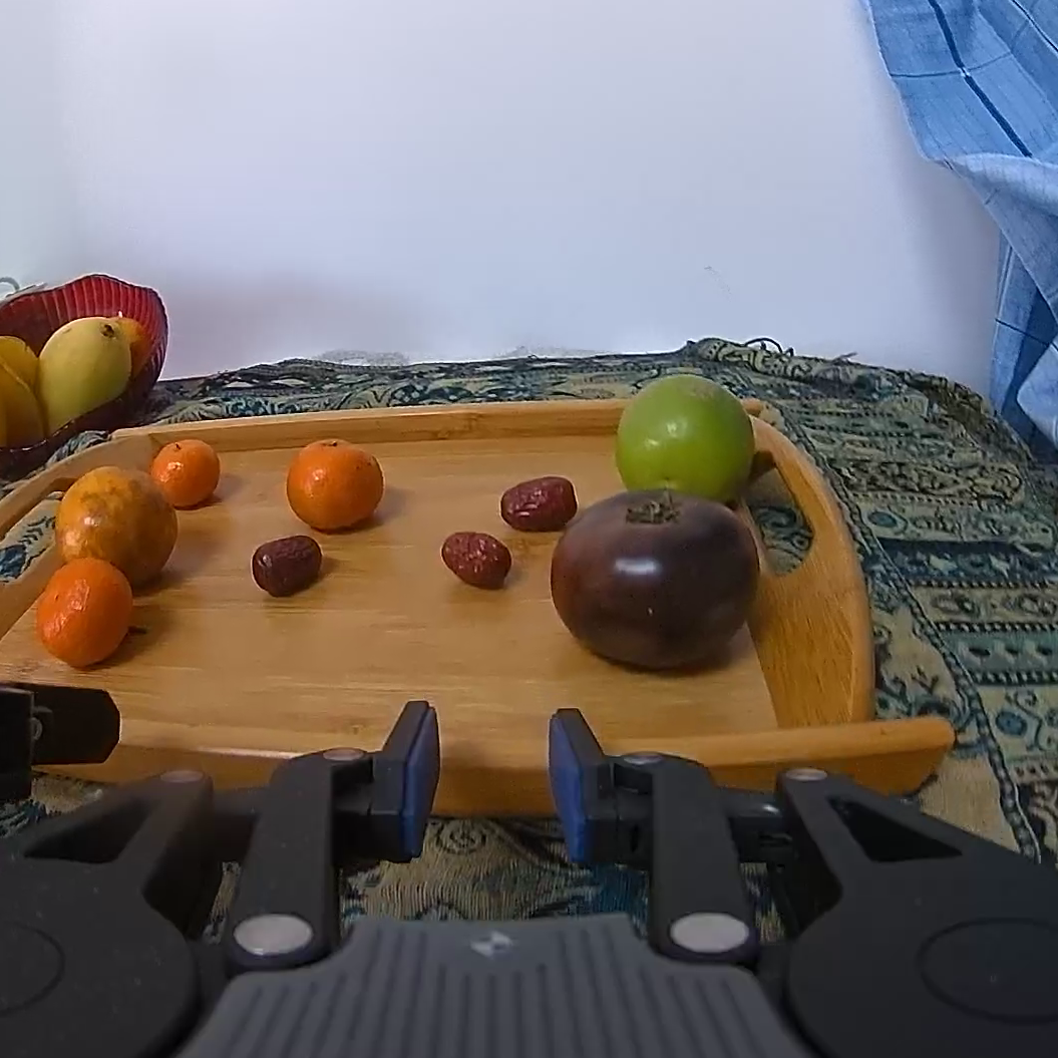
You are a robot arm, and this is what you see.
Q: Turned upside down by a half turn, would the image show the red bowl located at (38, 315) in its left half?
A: no
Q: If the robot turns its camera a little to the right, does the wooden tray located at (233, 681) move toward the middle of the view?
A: no
